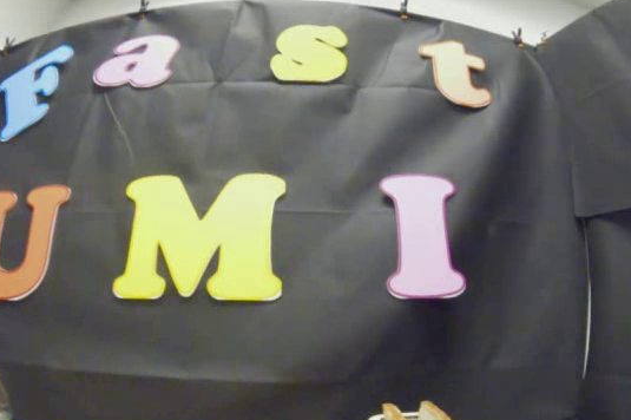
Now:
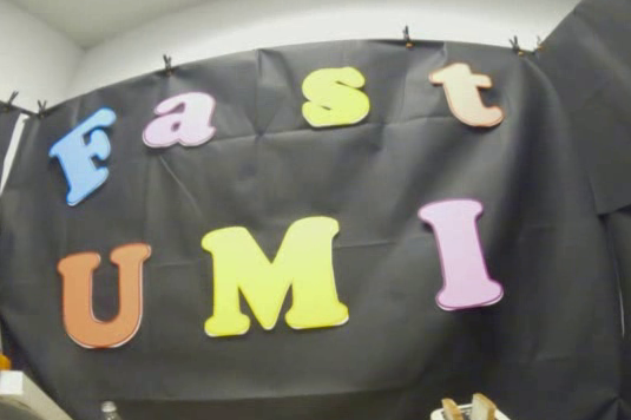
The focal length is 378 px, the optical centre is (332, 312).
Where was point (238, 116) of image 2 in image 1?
[200, 62]
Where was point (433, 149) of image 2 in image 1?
[408, 120]
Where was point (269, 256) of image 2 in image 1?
[199, 212]
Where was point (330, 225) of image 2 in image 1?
[276, 185]
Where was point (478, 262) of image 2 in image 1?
[441, 248]
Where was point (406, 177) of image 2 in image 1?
[372, 145]
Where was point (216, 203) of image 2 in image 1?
[152, 148]
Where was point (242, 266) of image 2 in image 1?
[166, 219]
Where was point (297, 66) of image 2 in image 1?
[278, 20]
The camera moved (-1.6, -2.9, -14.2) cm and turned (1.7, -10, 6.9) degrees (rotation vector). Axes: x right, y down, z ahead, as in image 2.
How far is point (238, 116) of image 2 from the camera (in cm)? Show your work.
In image 1: (200, 62)
Lens distortion: too large to triangulate
Depth by eye ≈ 95.1 cm
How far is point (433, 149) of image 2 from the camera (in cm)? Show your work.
In image 1: (408, 120)
Lens distortion: too large to triangulate
Depth by eye ≈ 90.0 cm
